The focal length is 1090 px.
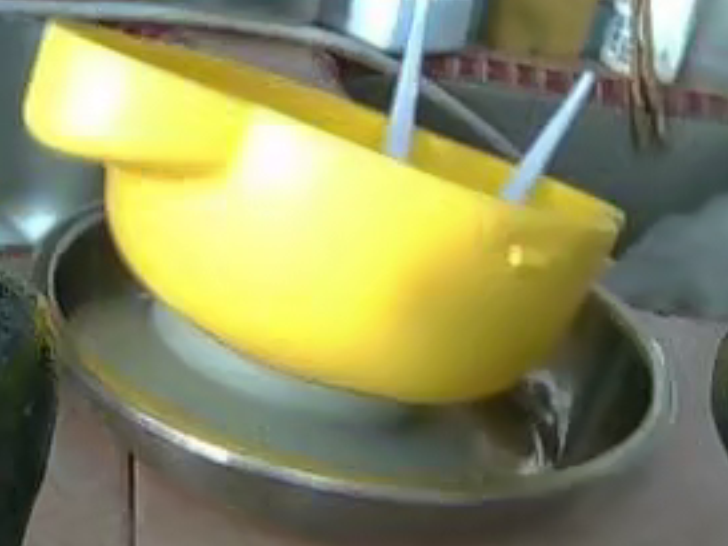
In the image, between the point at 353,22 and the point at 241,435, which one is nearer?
the point at 241,435

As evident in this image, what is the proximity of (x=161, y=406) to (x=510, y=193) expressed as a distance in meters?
0.11

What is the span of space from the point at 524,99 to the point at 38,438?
1.910 ft

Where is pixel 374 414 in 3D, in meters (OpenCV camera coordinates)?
(0.002, 0.029, 0.223)

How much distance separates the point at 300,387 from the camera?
0.22 meters

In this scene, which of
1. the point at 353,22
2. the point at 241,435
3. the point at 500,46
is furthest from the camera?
the point at 500,46

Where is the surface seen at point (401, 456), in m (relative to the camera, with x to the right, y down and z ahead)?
(0.008, 0.037, 0.220)

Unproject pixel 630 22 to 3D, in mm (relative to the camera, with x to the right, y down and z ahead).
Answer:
(166, -157, 680)

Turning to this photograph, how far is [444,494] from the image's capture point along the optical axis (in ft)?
0.65

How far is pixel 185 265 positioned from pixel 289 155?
1.27 inches

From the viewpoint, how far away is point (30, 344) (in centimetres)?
9.4

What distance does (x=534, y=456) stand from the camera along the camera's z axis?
25.0 centimetres

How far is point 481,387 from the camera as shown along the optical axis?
8.47 inches

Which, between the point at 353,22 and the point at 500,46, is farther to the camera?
the point at 500,46

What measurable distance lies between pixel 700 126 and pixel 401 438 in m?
0.52

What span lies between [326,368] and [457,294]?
29 mm

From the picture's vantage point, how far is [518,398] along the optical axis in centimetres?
26.7

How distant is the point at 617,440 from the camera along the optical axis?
232mm

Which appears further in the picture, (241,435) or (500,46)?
(500,46)

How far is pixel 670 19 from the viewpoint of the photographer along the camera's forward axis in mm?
677

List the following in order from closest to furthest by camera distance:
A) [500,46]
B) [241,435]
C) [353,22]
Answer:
[241,435]
[353,22]
[500,46]

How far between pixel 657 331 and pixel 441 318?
0.486 feet

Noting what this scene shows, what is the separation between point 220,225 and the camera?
193mm
